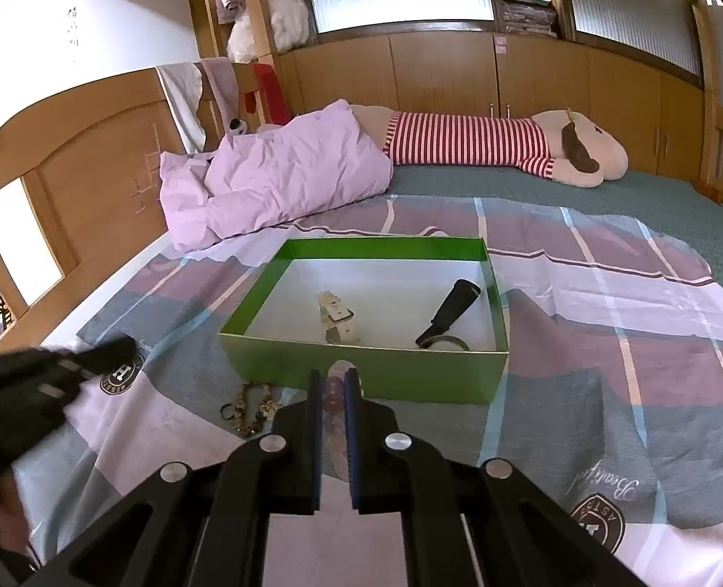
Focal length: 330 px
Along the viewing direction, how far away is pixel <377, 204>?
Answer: 71 centimetres
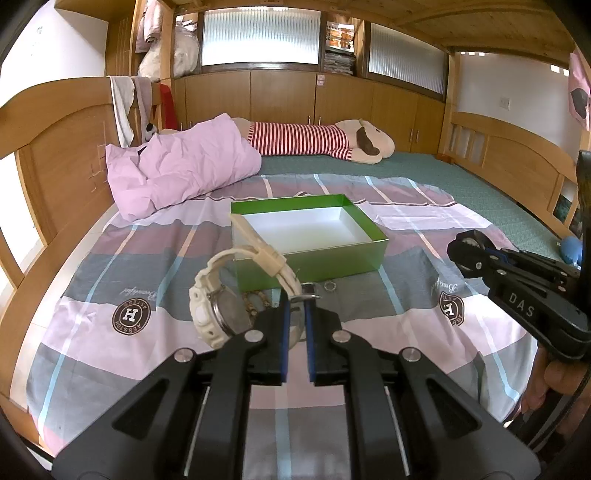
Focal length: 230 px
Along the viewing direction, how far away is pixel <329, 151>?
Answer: 110 centimetres
